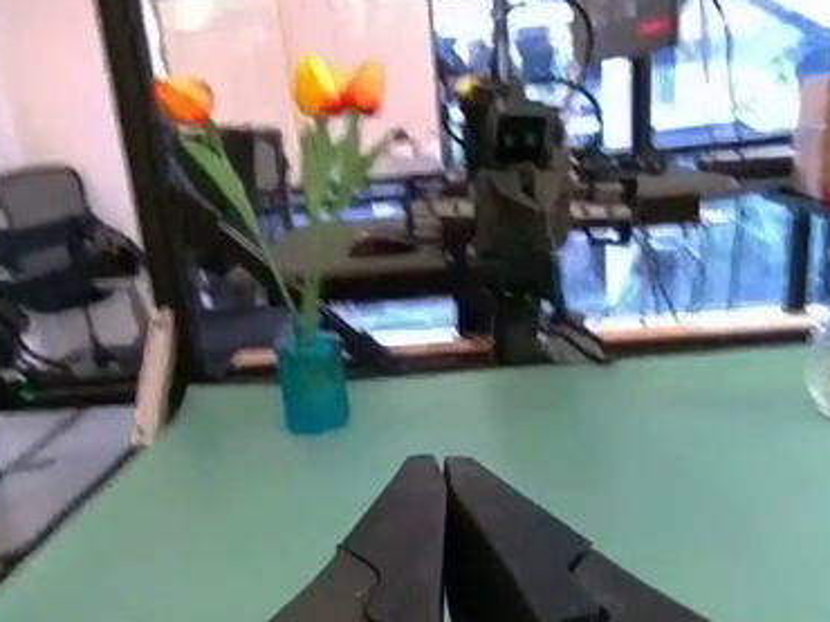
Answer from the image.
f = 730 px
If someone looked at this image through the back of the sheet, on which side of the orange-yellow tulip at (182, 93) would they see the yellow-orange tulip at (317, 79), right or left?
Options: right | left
left
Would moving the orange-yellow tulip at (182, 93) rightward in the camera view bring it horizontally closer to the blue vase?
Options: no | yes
yes
